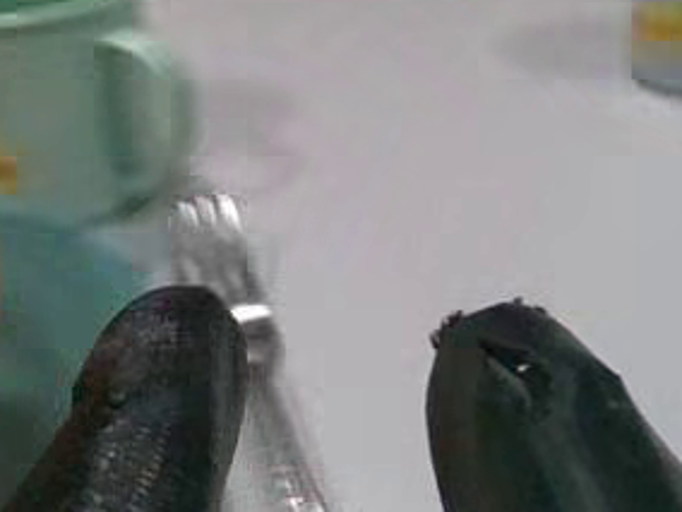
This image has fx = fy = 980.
The camera's distance to the green mug at [42, 82] is greater than its distance to the spot at [207, 508] by 0.242 meters.
The segment joining the spot at [169, 260] and the green mug at [42, 82] has a length of 0.072 meters.
Weighing the spot at [169, 260] against the spot at [455, 385] for camera distance, the nearer is the spot at [455, 385].
The camera's distance to the spot at [207, 272] comes out to 0.298 meters.
Of the spot at [140, 179] and the spot at [181, 462], the one nearer the lens is the spot at [181, 462].
From where the picture was taken, the spot at [99, 42] is about 0.313 meters away.
